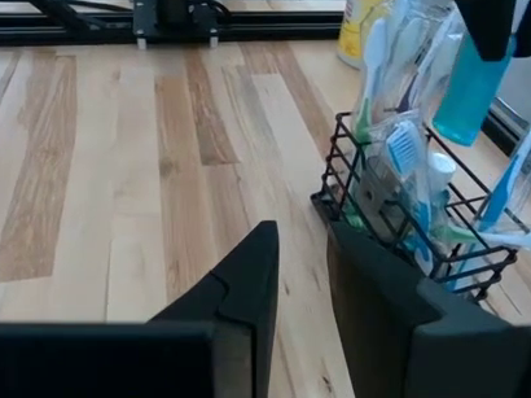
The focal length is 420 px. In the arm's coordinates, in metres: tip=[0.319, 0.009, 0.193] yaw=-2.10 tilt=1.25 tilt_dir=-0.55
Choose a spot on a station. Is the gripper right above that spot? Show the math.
Station: at (406, 223)
Spot straight below the gripper: below the picture
Gap right in the picture ≈ 0.093 m
Gap up in the picture ≈ 0.120 m
Picture right, in the arm's axes = (cos(yaw), sin(yaw)) = (cos(-2.10), sin(-2.10)) = (-0.505, -0.863)
Picture up, in the arm's axes = (-sin(yaw), cos(yaw)) = (0.863, -0.505)
Move = gap right × picture right + gap up × picture up = 0.093 × (-0.505, -0.863) + 0.120 × (0.863, -0.505) = (0.057, -0.141) m
New position = tip + move = (0.319, 0.009) + (0.057, -0.141) = (0.376, -0.132) m
Length of the move = √(0.057² + (-0.141)²) = 0.152 m
Lined up (within 0.02 m)? 0.152 ≥ 0.02, so no
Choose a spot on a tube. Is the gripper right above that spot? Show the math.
Tube: at (469, 92)
Spot straight below the gripper: below the picture
Gap right in the picture ≈ 0.112 m
Gap up in the picture ≈ 0.145 m
Picture right, in the arm's axes = (cos(yaw), sin(yaw)) = (cos(-2.10), sin(-2.10)) = (-0.505, -0.863)
Picture up, in the arm's axes = (-sin(yaw), cos(yaw)) = (0.863, -0.505)
Move = gap right × picture right + gap up × picture up = 0.112 × (-0.505, -0.863) + 0.145 × (0.863, -0.505) = (0.069, -0.170) m
New position = tip + move = (0.319, 0.009) + (0.069, -0.170) = (0.388, -0.161) m
Length of the move = √(0.069² + (-0.170)²) = 0.183 m
Lined up (within 0.02 m)? 0.183 ≥ 0.02, so no
